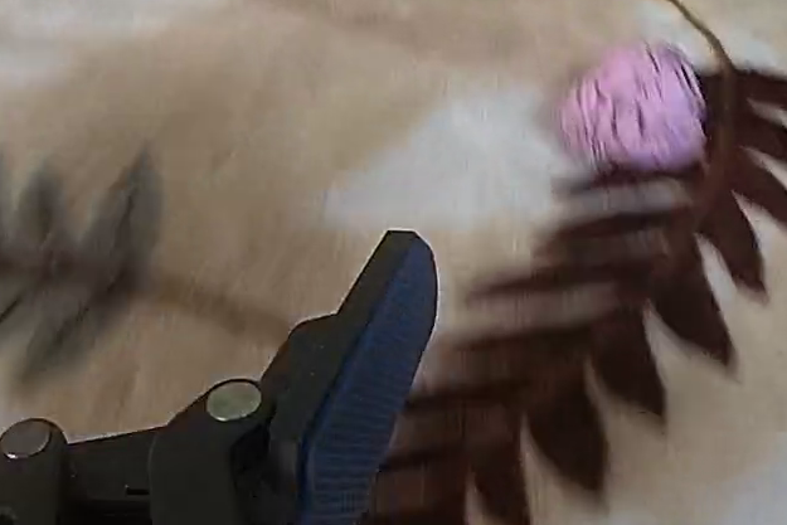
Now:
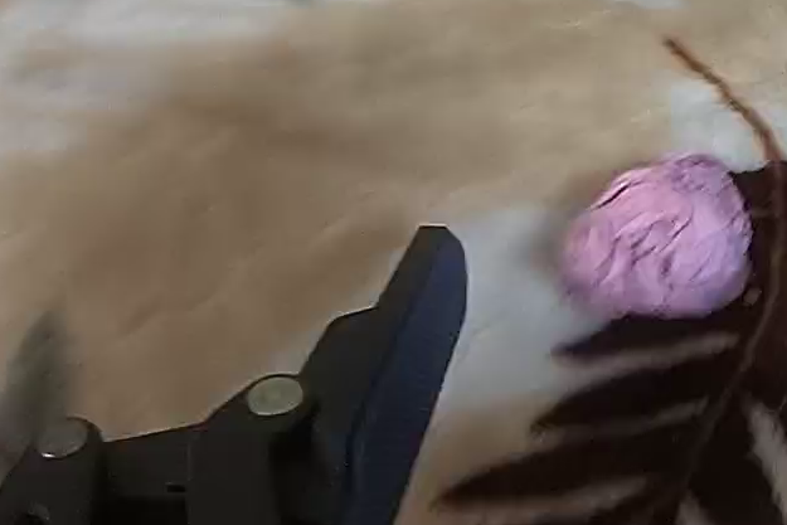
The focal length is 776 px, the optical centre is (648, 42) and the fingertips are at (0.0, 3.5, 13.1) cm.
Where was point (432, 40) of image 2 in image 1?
out of view
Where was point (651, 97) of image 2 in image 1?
[630, 12]
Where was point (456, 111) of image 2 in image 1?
[482, 11]
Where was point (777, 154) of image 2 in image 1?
[727, 61]
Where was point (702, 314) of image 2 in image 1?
[668, 165]
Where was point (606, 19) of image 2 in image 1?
out of view
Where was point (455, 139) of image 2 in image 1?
[481, 31]
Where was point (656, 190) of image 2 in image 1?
[635, 65]
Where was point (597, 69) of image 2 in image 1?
out of view
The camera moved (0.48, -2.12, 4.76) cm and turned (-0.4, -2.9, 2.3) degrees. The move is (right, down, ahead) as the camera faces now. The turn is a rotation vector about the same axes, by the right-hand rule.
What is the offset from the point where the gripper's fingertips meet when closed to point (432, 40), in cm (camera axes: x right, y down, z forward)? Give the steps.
Match in image 1: out of view, so can't triangulate
Depth by eye ≈ 15.6 cm
Right of the camera ≈ -4.5 cm
Down from the camera ≈ 0.0 cm
Offset = (right, down, depth) - fingertips = (-4.5, 0.0, 15.6) - (0.0, 3.5, 13.1) = (-4.5, -3.5, 2.5) cm
Between the fingers? no
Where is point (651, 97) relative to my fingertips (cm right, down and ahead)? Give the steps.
Match in image 1: (630, 12)
Lens distortion: small
Corrected for the turn = (630, 12) rotated by (0.4, 2.9, -2.3) degrees = (668, 7)
Parallax in y = 7 - 97 = -90 px
Pixels from centre = 7 - 42 = -35 px
Depth = (focal length * move down - pixels from centre * move ahead) / parallax = (776 * (-2.12) - (-35) * 4.76) / (-90) = (-1645.12 - (-166.6)) / (-90) = -1478.52 / (-90) = 16.4 cm
Right of the camera = (x - centre x) * depth / focal length = (651 - 648) * 16.4 / 776 = 0.1 cm
Down from the camera = (y - centre y) * depth / focal length = (97 - 42) * 16.4 / 776 = 1.2 cm
Offset = (right, down, depth) - fingertips = (0.1, 1.2, 16.4) - (0.0, 3.5, 13.1) = (0.1, -2.3, 3.3) cm
Between the fingers? no
